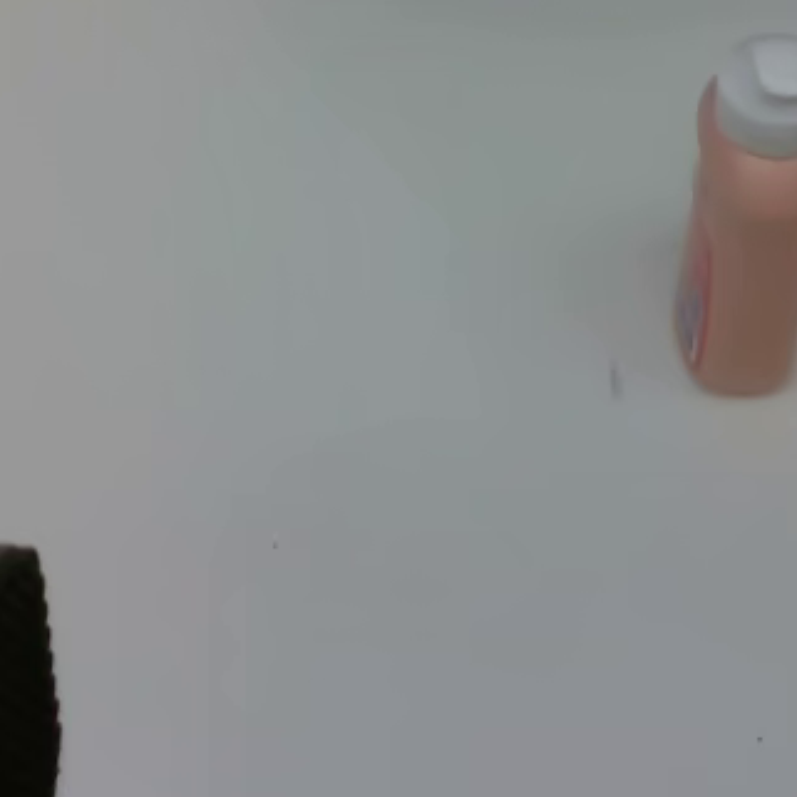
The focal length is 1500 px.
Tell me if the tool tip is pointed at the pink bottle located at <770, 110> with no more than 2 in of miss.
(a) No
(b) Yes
a
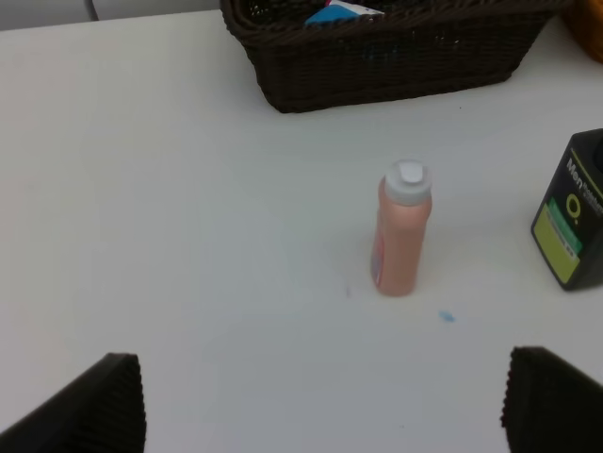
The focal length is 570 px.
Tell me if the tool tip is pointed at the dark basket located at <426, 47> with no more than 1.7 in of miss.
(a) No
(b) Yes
a
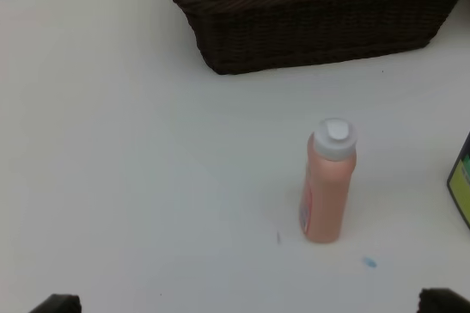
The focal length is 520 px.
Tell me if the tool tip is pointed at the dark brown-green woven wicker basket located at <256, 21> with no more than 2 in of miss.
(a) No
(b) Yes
b
